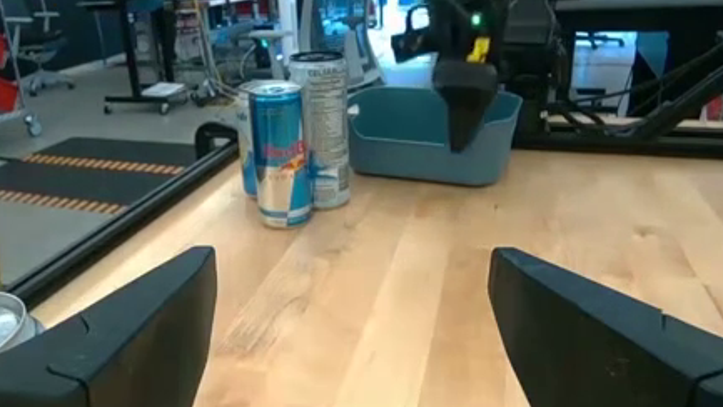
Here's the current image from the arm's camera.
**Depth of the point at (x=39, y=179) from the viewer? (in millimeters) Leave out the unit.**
2851

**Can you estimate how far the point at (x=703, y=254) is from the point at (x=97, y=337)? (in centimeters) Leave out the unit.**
55

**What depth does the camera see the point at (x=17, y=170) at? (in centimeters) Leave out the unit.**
297

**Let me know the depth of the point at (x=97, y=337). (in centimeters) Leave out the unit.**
7

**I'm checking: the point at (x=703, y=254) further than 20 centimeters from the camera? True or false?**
True

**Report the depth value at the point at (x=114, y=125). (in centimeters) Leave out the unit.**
368

